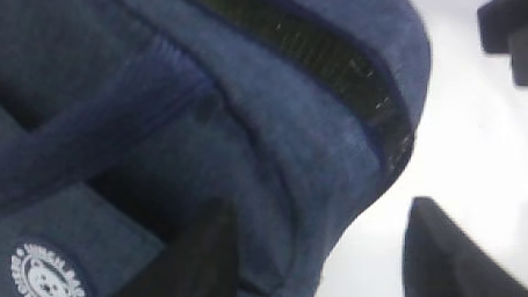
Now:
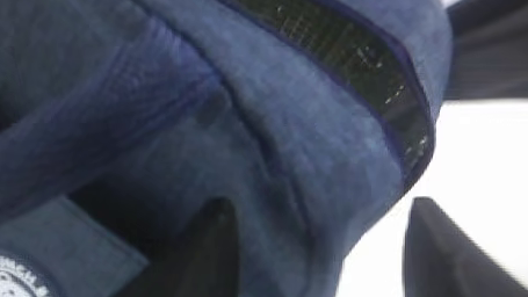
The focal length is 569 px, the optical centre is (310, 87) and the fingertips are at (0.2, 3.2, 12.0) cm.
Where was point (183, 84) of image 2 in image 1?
[183, 87]
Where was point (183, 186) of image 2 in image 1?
[191, 177]
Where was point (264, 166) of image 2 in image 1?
[252, 153]
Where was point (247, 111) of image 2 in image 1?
[236, 108]
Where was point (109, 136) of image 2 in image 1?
[123, 129]
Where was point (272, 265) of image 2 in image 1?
[264, 239]
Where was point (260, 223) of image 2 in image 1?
[249, 204]
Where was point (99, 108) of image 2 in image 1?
[115, 108]
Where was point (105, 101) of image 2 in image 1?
[120, 102]
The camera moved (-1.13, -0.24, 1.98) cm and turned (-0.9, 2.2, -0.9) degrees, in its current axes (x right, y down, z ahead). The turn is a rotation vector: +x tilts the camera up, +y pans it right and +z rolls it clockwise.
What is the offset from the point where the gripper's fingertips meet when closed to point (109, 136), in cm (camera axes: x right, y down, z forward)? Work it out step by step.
Same point in image 1: (123, 129)
Lens distortion: small
Corrected for the turn = (123, 129) rotated by (0.9, -2.2, 0.9) degrees = (98, 117)
Disparity in y = 117 − 136 = -19 px
Pixels from centre = 117 − 87 = 30 px
Depth = (focal length × move down − pixels from centre × move ahead) ÷ disparity = (569 × (-0.24) − 30 × 1.98) ÷ (-19) = (-136.56 − 59.4) ÷ (-19) = -195.96 ÷ (-19) = 10.3 cm
Right of the camera = (x − centre x) × depth ÷ focal length = (109 − 310) × 10.3 ÷ 569 = -3.6 cm
Down from the camera = (y − centre y) × depth ÷ focal length = (136 − 87) × 10.3 ÷ 569 = 0.9 cm
From the fingertips = (right, down, depth) − fingertips = (-3.6, 0.9, 10.3) − (0.2, 3.2, 12.0) = (-3.8, -2.3, -1.7) cm
If I closed now, would that point be between the fingertips? no
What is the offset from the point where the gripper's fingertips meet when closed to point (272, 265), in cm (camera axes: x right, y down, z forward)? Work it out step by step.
Same point in image 1: (264, 239)
Lens distortion: small
Corrected for the turn = (264, 239) rotated by (0.9, -2.2, 0.9) degrees = (240, 229)
Disparity in y = 229 − 265 = -36 px
Pixels from centre = 229 − 87 = 142 px
Depth = (focal length × move down − pixels from centre × move ahead) ÷ disparity = (569 × (-0.24) − 142 × 1.98) ÷ (-36) = (-136.56 − 281.16) ÷ (-36) = -417.72 ÷ (-36) = 11.6 cm
Right of the camera = (x − centre x) × depth ÷ focal length = (272 − 310) × 11.6 ÷ 569 = -0.8 cm
Down from the camera = (y − centre y) × depth ÷ focal length = (265 − 87) × 11.6 ÷ 569 = 3.6 cm
From the fingertips = (right, down, depth) − fingertips = (-0.8, 3.6, 11.6) − (0.2, 3.2, 12.0) = (-1.0, 0.4, -0.4) cm
If I closed now, would that point be between the fingertips? yes
